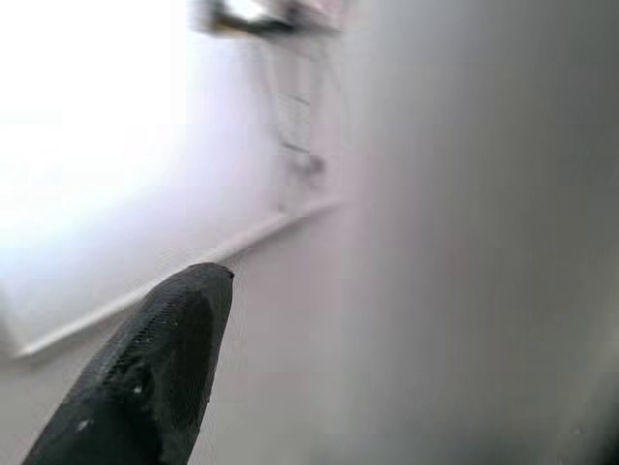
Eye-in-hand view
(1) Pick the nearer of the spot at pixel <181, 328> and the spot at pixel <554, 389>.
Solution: The spot at pixel <181, 328>
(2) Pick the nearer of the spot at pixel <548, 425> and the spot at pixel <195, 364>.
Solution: The spot at pixel <195, 364>
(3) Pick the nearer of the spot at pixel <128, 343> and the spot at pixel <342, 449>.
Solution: The spot at pixel <128, 343>
